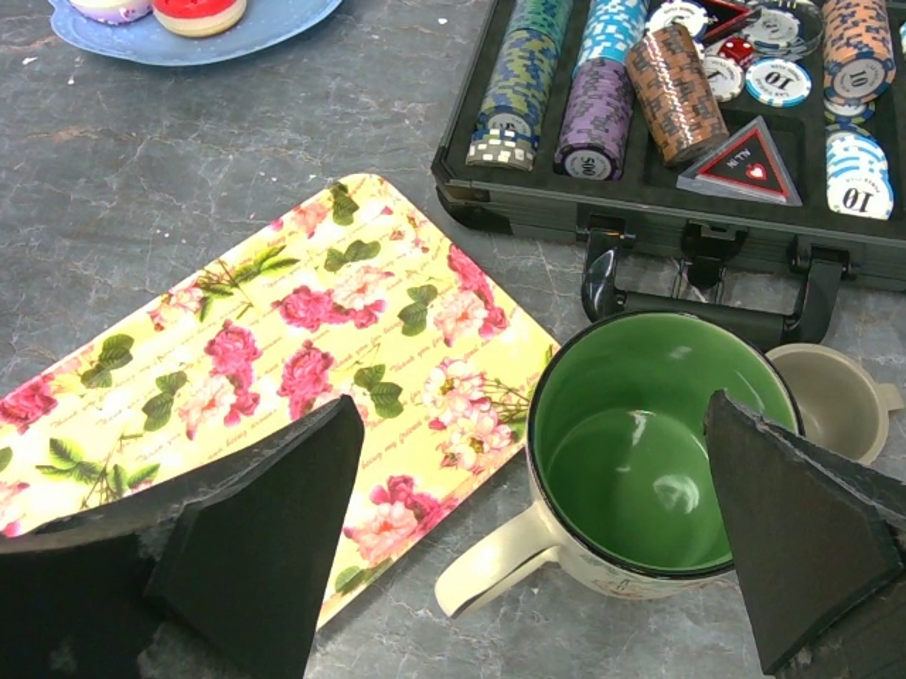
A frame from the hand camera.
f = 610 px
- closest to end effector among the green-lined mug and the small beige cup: the green-lined mug
